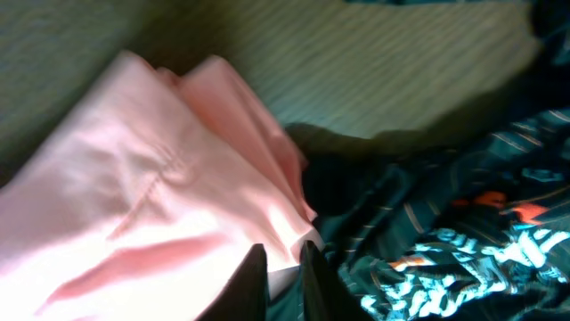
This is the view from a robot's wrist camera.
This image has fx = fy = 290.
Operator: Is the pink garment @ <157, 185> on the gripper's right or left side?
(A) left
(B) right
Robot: A
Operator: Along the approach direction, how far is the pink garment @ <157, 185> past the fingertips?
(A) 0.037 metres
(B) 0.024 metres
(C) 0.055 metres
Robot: C
